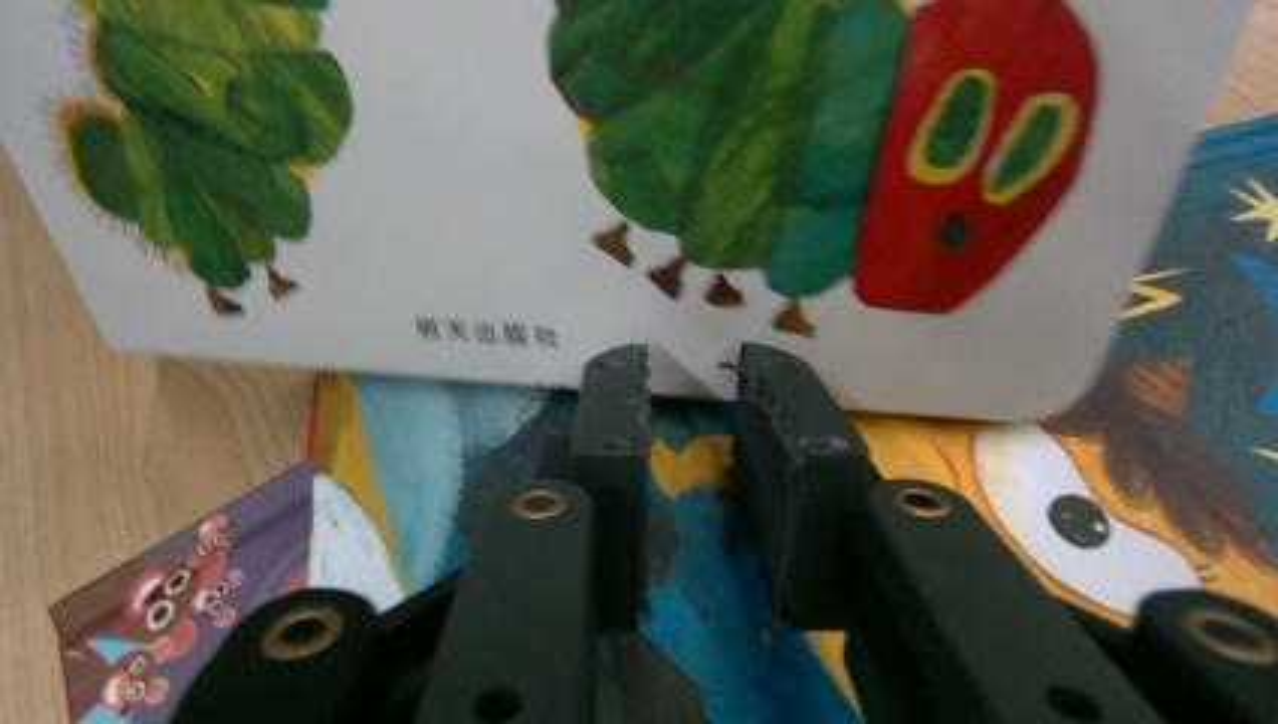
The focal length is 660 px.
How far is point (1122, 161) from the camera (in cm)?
8.8
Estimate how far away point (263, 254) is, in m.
0.111
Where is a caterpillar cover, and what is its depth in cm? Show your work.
Location: (453, 194)
Edges: (43, 211), (1164, 211)
Apparent span = 1164 - 43 = 1121 px
Actual span ≈ 17.9 cm
Depth = focal length · actual span / apparent span = 660 · 17.9 / 1121 = 10.5 cm
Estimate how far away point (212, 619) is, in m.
0.114
